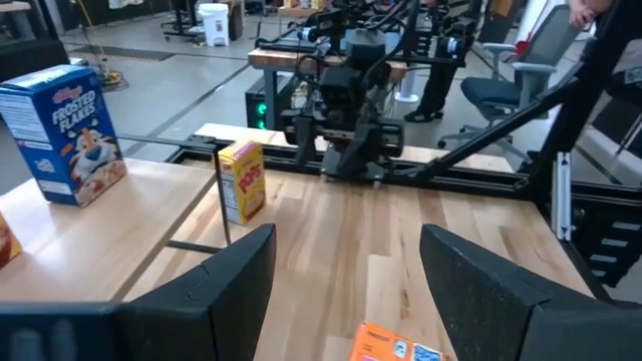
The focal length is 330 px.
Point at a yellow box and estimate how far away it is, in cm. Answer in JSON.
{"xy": [242, 155], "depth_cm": 49.1}
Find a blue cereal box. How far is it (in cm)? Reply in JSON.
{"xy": [54, 113], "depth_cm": 28.6}
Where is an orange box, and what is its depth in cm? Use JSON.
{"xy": [379, 345], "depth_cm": 25.0}
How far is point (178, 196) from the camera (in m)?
0.356
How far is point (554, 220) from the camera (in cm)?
56.9
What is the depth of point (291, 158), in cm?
70.4
